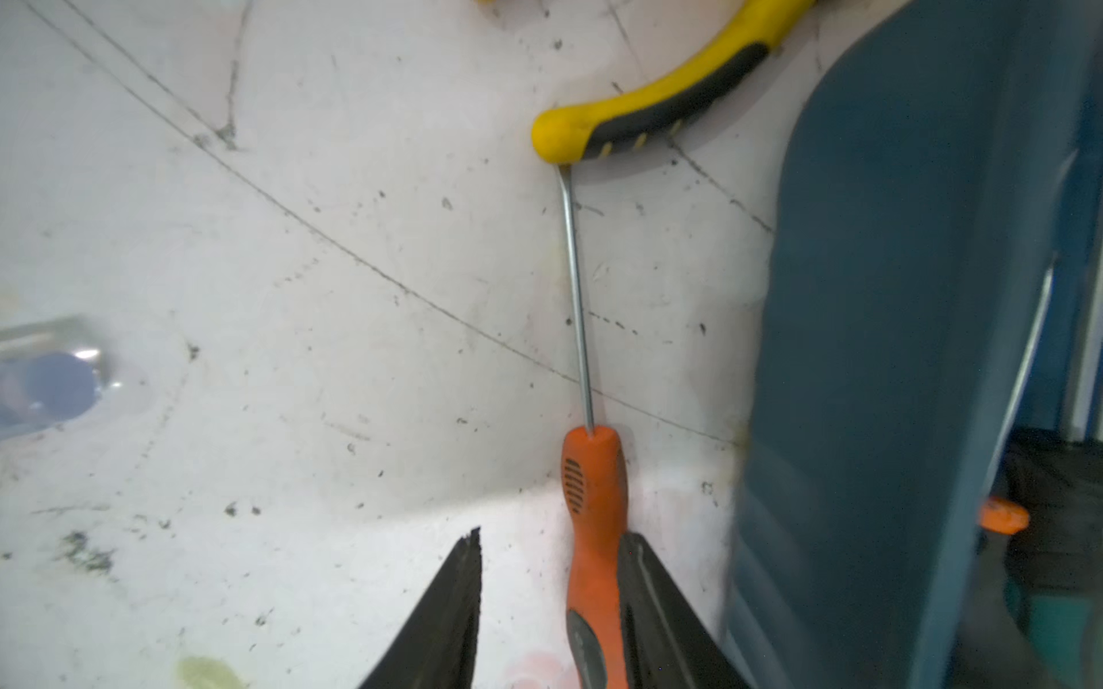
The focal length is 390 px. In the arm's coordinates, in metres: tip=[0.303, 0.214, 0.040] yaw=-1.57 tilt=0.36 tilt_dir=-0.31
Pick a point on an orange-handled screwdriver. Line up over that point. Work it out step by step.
Orange-handled screwdriver: pixel (594, 506)
Spot straight below the gripper: (537, 499)
Gap right in the image ≈ 0.015 m
Gap up in the image ≈ 0.004 m
Image right, in the arm's axes = (cos(yaw), sin(yaw)) = (cos(-1.57), sin(-1.57)) = (0.001, -1.000)
Image up, in the arm's axes = (-sin(yaw), cos(yaw)) = (1.000, 0.001)
Move = gap right · image right + gap up · image up = 0.015 · (0.001, -1.000) + 0.004 · (1.000, 0.001) = (0.004, -0.015) m
Goal = tip + move = (0.303, 0.214) + (0.004, -0.015) = (0.307, 0.199) m
Length of the move = √(0.004² + (-0.015)²) = 0.016 m
Already lined up (within 0.02 m)? 0.016 < 0.02, so yes
